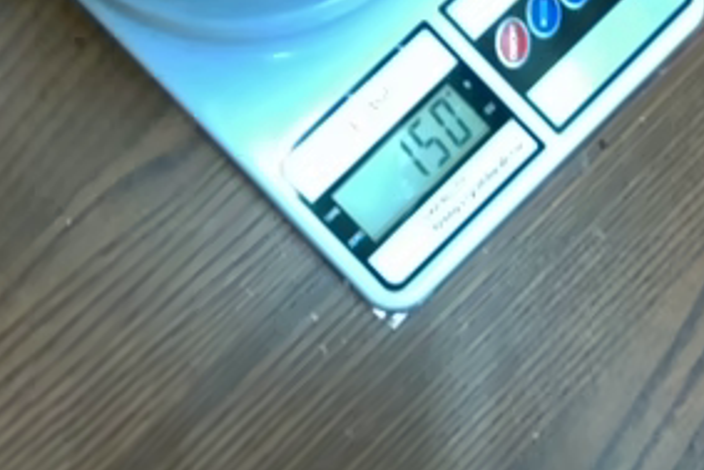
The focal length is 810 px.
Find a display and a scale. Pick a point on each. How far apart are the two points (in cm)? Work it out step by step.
Display: pixel (444, 130), depth ≈ 25.6 cm
Scale: pixel (399, 80), depth ≈ 25.5 cm
Offset in the image plane ≈ 2.1 cm
Depth offset = 25.6 - 25.5 = 0.1 cm
Distance = √(offset in the image plane² + depth offset²) = √(2.1² + 0.1²) = 2.1 cm
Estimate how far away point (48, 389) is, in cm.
26.0
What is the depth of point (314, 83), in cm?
25.4
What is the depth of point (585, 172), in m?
0.271
